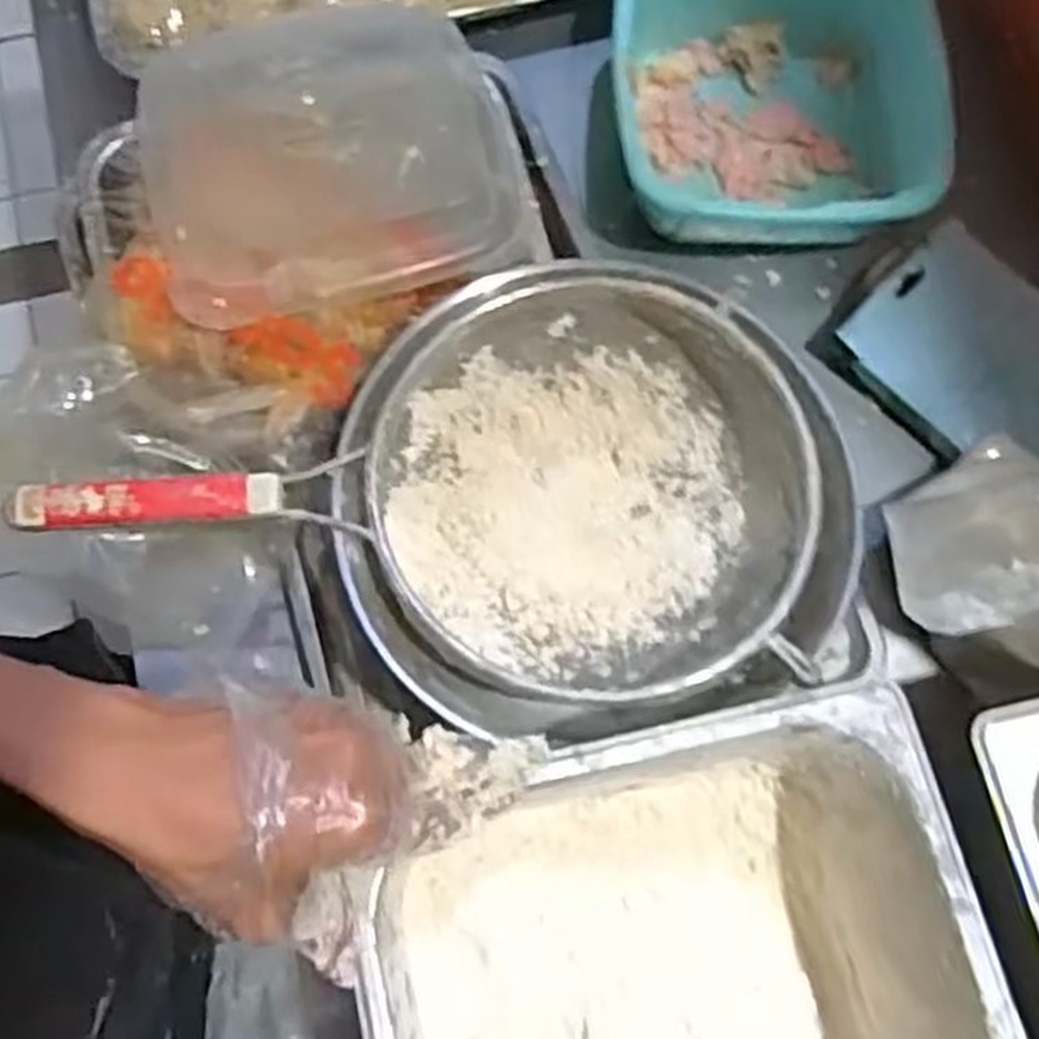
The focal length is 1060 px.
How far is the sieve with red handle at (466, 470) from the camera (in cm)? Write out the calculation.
Edges: (12, 505), (814, 664)
Real size ≈ 43.8 cm
Size in the image = √((814 - 12)² + (664 - 505)²) = 818 px
Distance = focal length × real size / size in the image = 1060 × 43.8 / 818 = 56.8 cm
